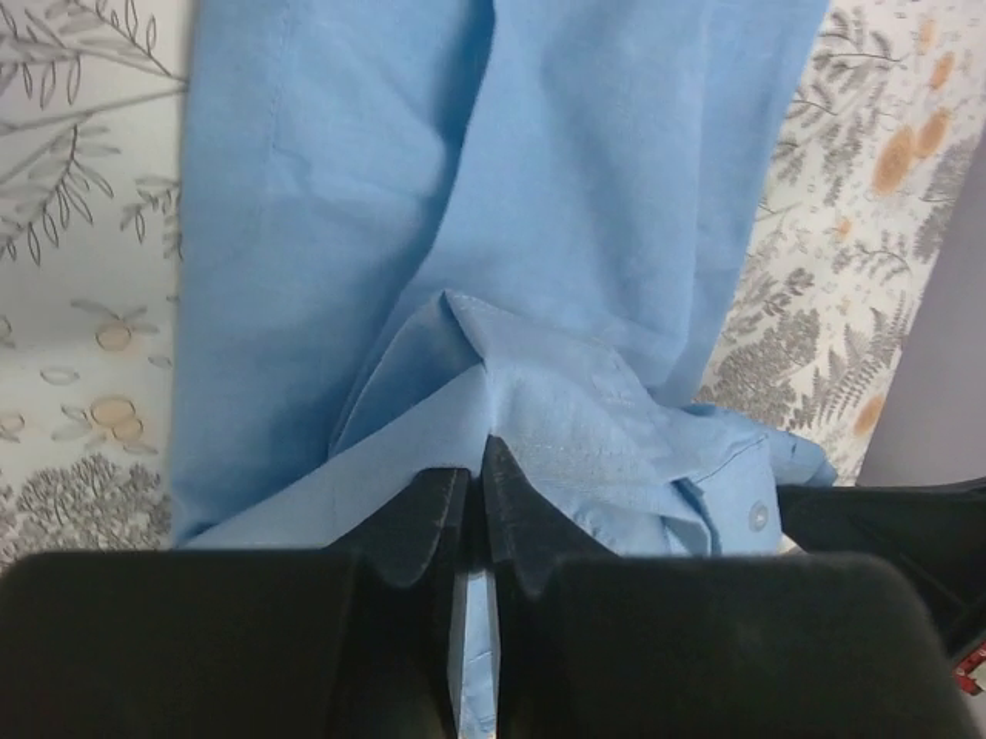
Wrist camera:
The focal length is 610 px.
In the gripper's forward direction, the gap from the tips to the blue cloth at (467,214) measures 9.6 centimeters.
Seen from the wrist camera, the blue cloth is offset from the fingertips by 0.4 centimeters to the left.
